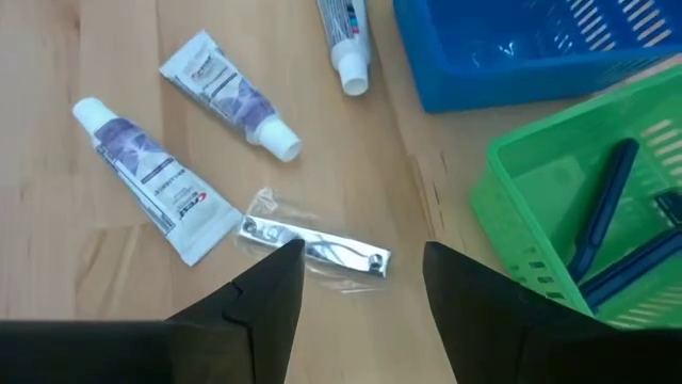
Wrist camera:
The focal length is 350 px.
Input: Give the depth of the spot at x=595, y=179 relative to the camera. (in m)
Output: 0.208
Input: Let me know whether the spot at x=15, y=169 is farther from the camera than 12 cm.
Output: Yes.
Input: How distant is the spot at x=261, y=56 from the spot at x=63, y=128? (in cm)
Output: 12.1
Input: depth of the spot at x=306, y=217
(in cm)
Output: 19.0
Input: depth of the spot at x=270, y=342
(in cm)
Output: 7.0
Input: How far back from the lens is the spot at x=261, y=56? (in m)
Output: 0.220
